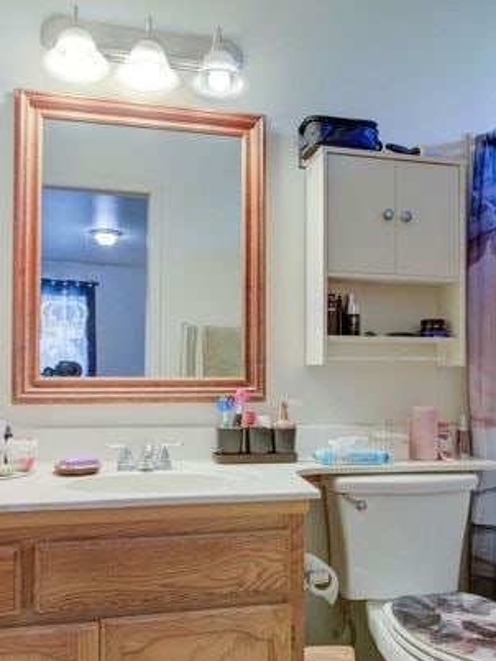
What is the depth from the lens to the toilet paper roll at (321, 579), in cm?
162.2
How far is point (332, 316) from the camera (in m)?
1.88
